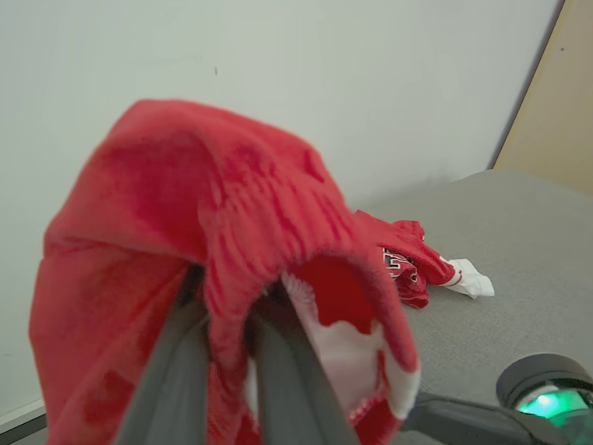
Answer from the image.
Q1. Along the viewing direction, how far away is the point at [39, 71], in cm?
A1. Maybe 37.2 cm.

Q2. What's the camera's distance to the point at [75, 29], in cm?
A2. The depth is 38.5 cm.

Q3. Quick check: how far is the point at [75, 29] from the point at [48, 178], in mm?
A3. Approximately 182 mm.

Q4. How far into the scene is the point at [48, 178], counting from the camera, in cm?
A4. 42.8 cm from the camera.

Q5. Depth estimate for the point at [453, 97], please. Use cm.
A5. Its depth is about 115.7 cm.

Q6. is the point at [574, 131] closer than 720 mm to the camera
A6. no

